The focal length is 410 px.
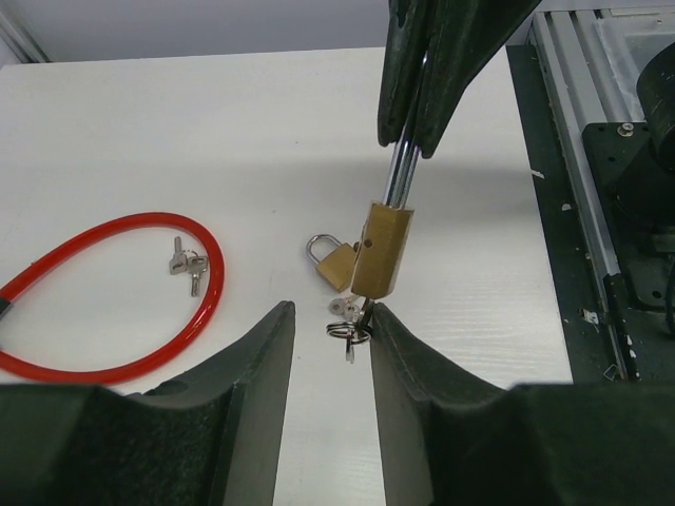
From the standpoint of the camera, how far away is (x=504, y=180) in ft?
1.289

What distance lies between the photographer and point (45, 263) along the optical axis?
0.384 m

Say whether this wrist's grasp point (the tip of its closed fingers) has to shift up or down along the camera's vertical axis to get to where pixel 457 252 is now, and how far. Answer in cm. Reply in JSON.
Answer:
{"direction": "up", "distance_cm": 2.4}

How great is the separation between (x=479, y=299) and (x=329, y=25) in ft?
1.440

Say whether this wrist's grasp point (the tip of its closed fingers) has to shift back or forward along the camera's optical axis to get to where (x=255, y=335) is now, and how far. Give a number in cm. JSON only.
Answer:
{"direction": "back", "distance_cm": 4.1}

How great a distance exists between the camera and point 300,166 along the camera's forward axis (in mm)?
429

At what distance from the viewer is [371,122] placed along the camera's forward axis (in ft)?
1.480

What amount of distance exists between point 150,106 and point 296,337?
0.368m

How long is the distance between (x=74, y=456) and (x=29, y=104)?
26.50 inches

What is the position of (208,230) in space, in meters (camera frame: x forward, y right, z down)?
(0.398, -0.128, -0.028)

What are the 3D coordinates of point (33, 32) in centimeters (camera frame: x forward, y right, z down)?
(59.8, -45.1, -33.4)

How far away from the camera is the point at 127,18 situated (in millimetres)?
570

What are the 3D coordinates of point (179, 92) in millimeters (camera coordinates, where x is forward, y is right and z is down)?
(516, -203, -211)

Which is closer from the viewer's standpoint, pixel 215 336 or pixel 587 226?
pixel 215 336

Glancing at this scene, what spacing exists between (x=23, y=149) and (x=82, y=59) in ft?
0.736

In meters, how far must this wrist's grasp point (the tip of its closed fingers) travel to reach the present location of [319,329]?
0.189

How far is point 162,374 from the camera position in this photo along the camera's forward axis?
328 millimetres

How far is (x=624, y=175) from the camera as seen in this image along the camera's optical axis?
34.5 cm

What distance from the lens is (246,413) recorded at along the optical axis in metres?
0.069

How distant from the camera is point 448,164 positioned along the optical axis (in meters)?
0.410

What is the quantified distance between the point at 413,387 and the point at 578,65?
530 mm

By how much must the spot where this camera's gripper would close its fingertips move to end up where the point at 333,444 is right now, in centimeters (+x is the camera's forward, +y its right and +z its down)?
(13.9, 0.0, 11.3)

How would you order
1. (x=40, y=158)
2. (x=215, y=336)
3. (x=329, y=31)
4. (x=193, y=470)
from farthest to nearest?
(x=329, y=31)
(x=40, y=158)
(x=215, y=336)
(x=193, y=470)

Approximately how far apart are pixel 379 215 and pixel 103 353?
32.6 centimetres

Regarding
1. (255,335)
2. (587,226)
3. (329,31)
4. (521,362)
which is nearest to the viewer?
(255,335)

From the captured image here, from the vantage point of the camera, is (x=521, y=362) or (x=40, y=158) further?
(x=40, y=158)

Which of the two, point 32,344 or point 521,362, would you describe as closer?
point 521,362
